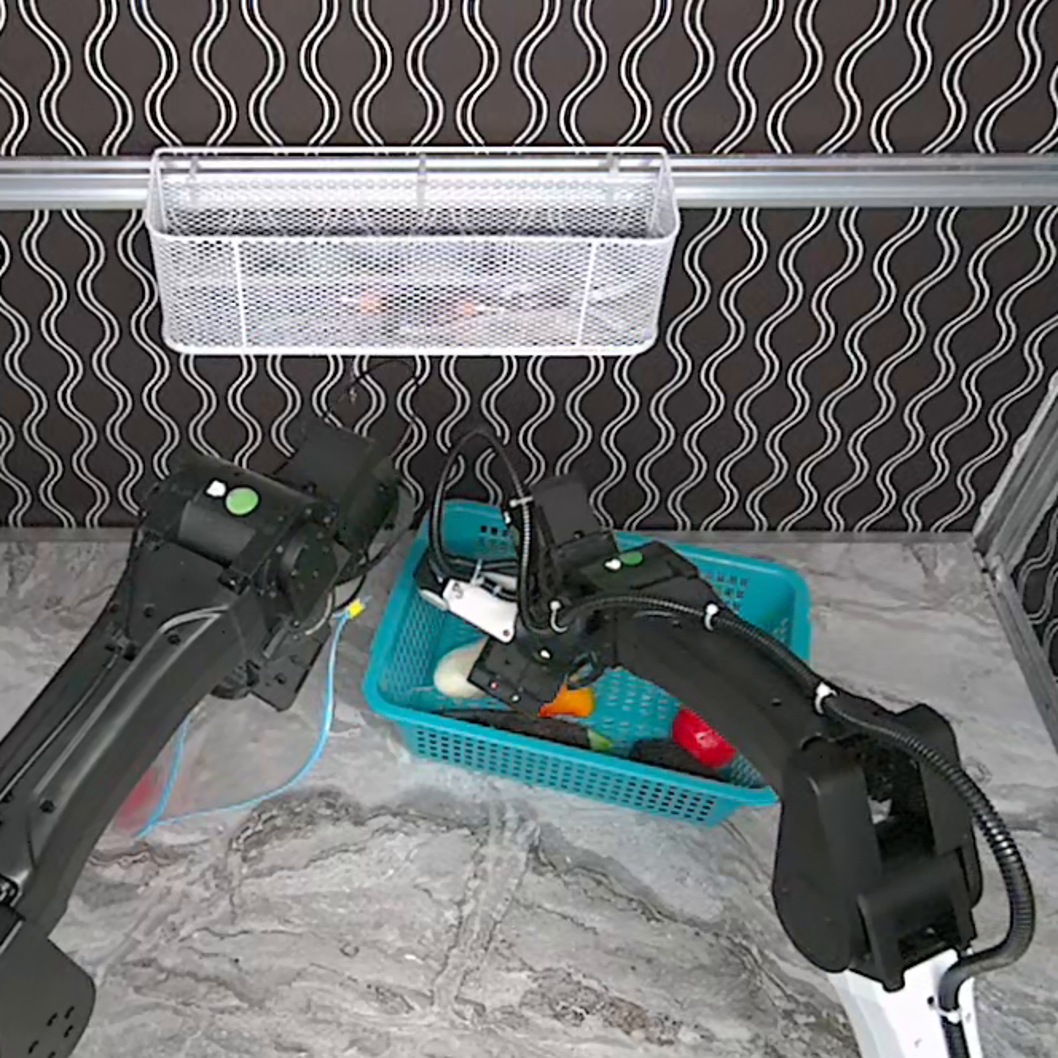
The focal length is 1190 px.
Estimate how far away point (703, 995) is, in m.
0.93
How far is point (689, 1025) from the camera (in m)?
0.91
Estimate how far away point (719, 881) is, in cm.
98.3
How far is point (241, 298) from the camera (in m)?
0.90
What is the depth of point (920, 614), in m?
1.18
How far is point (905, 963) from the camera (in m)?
0.63
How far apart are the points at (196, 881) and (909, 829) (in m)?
0.56
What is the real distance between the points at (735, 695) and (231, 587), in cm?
30.4
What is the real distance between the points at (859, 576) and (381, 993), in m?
0.66
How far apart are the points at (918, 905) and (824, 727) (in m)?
0.10
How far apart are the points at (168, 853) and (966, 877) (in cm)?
61.2
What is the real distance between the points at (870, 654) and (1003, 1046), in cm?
38.9
